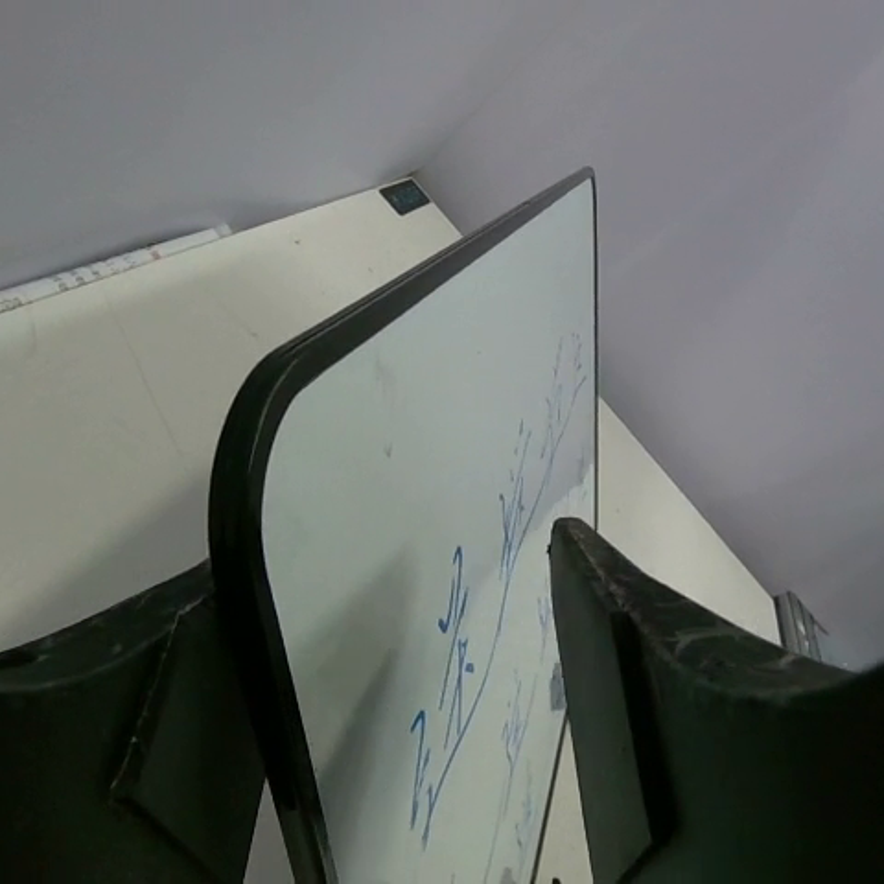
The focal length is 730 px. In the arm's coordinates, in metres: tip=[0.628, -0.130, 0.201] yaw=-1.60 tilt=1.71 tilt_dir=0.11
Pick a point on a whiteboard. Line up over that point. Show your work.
Whiteboard: at (404, 452)
Where the gripper would land: (56, 808)
Gap right in the image ~ -0.020 m, after correcting for the viewing angle (in raw pixels, the point is right of the landing spot)
Gap up in the image ~ -0.005 m, after correcting for the viewing angle (in raw pixels, the point is above the landing spot)
Image right, in the arm's axes = (cos(yaw), sin(yaw)) = (cos(-1.60), sin(-1.60)) = (-0.029, -1.000)
Image up, in the arm's axes = (-sin(yaw), cos(yaw)) = (1.000, -0.029)
Move = gap right * image right + gap up * image up = -0.020 * (-0.029, -1.000) + (-0.005) * (1.000, -0.029) = (-0.004, 0.020) m
New position = tip + move = (0.628, -0.130) + (-0.004, 0.020) = (0.624, -0.110) m
Length of the move = sqrt((-0.004)**2 + 0.020**2) = 0.02040 m
Lined up before the move (within 0.02 m)? 0.02040 >= 0.02, so no
